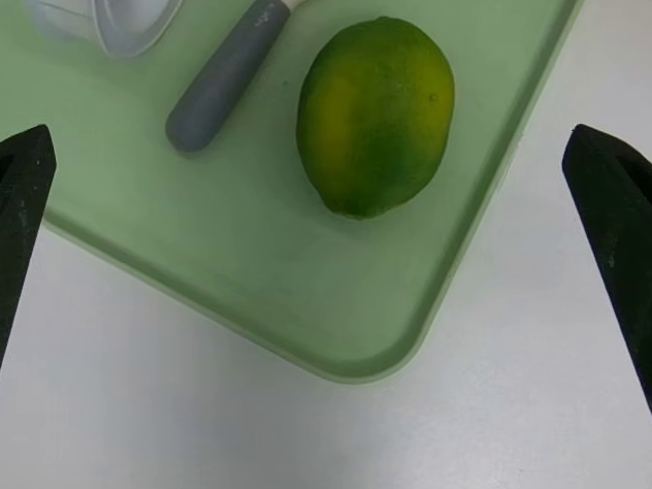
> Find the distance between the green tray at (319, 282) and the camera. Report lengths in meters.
The camera is 0.313 meters from the green tray at (319, 282).
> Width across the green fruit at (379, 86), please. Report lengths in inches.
Looks like 2.4 inches.
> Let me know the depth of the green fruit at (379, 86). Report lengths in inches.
Around 10.2 inches.
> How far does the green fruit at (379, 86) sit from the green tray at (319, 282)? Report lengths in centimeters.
Roughly 10.2 centimeters in a straight line.
